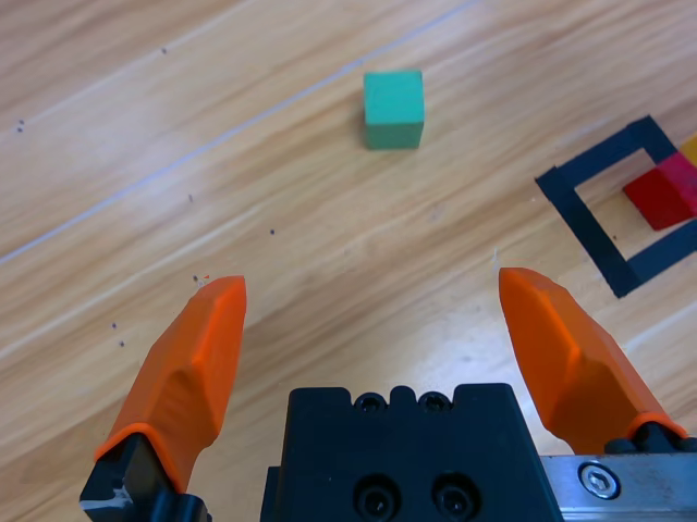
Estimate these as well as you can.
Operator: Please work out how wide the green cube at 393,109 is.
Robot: 4.1 cm
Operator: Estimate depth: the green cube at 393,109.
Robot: 29.1 cm
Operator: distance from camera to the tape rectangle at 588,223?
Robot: 30.9 cm
